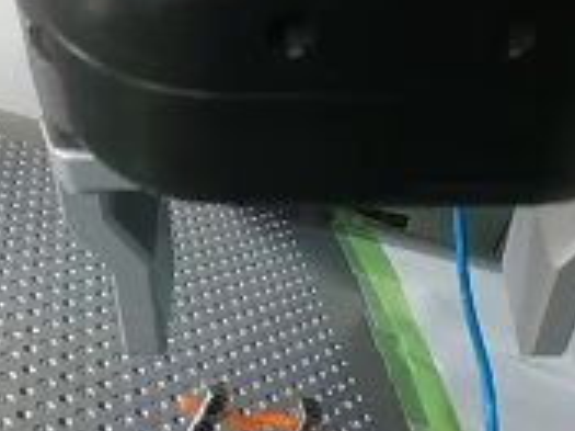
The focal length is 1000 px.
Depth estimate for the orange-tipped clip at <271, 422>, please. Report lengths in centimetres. Approx. 24.2 cm
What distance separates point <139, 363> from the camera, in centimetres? Approx. 55.7 cm
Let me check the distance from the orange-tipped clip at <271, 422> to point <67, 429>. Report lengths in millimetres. Approx. 263 mm
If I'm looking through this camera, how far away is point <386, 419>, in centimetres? Approx. 59.7 cm
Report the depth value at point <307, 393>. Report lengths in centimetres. Approx. 59.5 cm
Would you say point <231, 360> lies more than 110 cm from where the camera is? No
